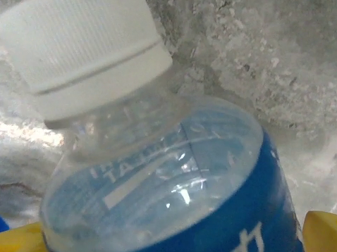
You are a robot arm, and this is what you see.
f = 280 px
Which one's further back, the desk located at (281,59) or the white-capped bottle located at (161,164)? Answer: the desk
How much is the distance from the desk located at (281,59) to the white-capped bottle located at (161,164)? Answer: 2.4 inches
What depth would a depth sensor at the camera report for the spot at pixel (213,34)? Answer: 3.6 inches
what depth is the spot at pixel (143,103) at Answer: 3.3 inches
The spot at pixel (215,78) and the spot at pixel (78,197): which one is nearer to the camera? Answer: the spot at pixel (78,197)
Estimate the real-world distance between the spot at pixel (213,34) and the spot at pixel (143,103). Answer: 1.3 inches
